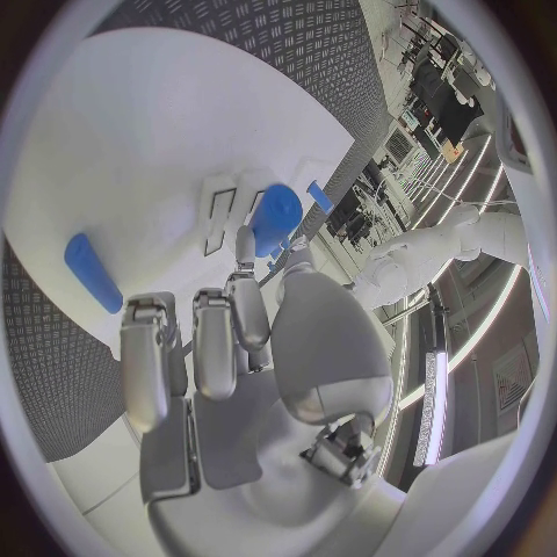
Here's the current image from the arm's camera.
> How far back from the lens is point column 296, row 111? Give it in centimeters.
That's 10.0 cm.
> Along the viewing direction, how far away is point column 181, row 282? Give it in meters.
It's 0.147 m away.
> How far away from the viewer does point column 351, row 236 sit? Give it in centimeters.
It's 183.1 cm away.
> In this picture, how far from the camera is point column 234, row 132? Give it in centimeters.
Its depth is about 8.0 cm.
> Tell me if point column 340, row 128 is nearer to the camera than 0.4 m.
yes
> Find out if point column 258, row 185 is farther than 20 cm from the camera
no
